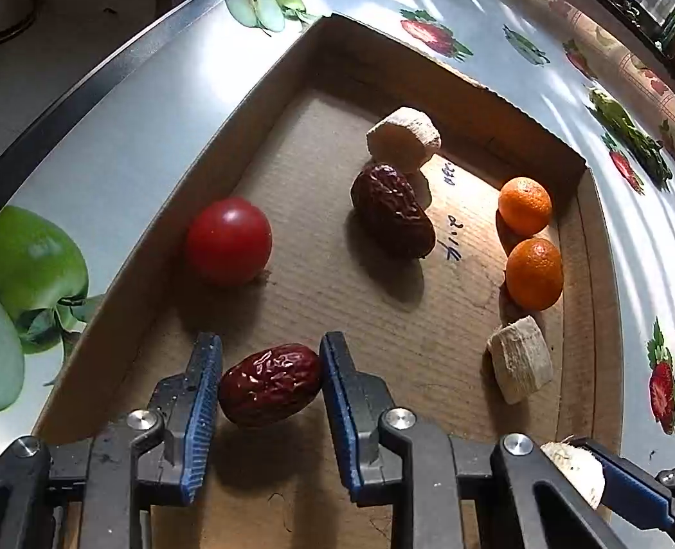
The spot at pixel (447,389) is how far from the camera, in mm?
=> Somewhere near 155 mm.
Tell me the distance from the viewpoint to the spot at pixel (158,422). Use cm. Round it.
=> 7 cm or so.
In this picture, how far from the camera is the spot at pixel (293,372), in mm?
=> Roughly 107 mm.
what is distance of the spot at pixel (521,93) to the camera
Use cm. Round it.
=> I'd say 32 cm.
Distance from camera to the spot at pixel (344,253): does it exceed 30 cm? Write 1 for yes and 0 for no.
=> 0
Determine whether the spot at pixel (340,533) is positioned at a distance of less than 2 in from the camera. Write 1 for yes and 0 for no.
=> 0
